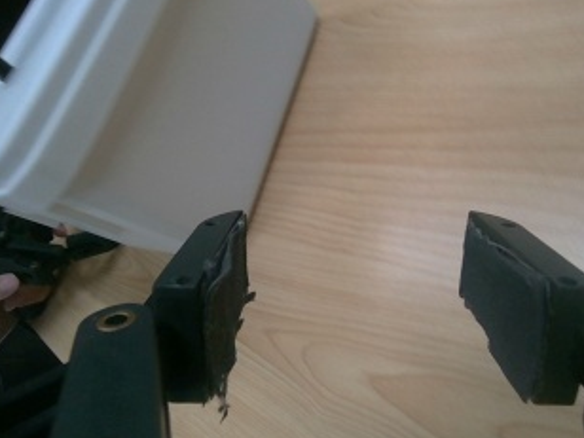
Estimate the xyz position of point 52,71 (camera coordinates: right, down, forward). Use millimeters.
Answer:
(-105, -65, 186)

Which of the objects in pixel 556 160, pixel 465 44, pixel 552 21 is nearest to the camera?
pixel 556 160

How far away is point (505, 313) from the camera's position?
0.261 ft

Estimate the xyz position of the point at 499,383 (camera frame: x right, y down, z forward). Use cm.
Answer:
(8.1, 6.4, 15.4)

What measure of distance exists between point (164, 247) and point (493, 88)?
214 millimetres

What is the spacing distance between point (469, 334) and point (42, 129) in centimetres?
20.5

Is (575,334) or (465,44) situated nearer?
(575,334)

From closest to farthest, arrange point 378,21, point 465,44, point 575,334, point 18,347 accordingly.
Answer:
point 575,334 < point 465,44 < point 378,21 < point 18,347

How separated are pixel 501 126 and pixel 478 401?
0.128 m

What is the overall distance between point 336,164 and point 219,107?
8.1cm

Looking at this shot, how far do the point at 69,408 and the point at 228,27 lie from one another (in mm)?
252

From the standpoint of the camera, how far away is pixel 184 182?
243 mm

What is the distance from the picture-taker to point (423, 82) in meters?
0.238

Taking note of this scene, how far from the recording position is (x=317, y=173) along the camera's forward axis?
264 mm

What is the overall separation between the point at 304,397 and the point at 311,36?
263 millimetres

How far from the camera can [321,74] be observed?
304 mm

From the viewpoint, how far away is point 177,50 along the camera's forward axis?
0.232 meters

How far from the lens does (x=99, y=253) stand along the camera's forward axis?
14.87 inches

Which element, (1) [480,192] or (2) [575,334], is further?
(1) [480,192]

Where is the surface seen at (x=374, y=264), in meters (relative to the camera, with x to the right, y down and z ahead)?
(0.043, 0.024, 0.211)

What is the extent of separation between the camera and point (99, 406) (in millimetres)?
53

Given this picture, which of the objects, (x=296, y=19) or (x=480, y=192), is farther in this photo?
(x=296, y=19)

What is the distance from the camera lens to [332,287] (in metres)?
0.222
